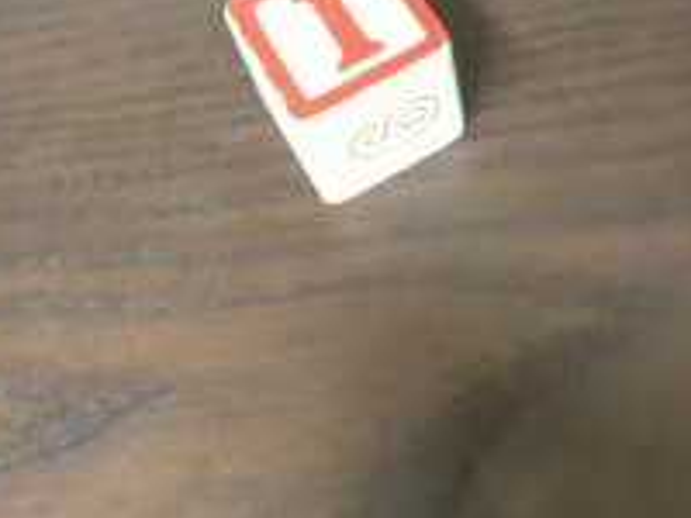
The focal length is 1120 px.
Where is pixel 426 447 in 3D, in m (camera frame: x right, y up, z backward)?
(0.014, -0.031, -0.187)

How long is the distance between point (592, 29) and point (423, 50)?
0.05m

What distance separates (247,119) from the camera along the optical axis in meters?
0.22

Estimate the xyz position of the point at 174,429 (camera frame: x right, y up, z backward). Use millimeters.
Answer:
(-29, -29, -197)

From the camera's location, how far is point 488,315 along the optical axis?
194 millimetres

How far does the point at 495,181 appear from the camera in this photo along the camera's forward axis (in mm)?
204

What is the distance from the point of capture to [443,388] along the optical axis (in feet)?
0.62

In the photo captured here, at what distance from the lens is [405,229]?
20.4cm

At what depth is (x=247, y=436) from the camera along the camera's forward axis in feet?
0.64

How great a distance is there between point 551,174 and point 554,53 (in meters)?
0.03

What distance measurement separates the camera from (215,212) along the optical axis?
21.3cm

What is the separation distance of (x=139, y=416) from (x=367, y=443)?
4.1cm

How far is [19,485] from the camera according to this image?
0.20m

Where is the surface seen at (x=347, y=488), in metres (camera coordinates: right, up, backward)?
(0.001, -0.038, -0.187)

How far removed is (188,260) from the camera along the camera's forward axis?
21.0cm

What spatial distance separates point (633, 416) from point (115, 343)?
0.09 m

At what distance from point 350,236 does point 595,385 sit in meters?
0.05
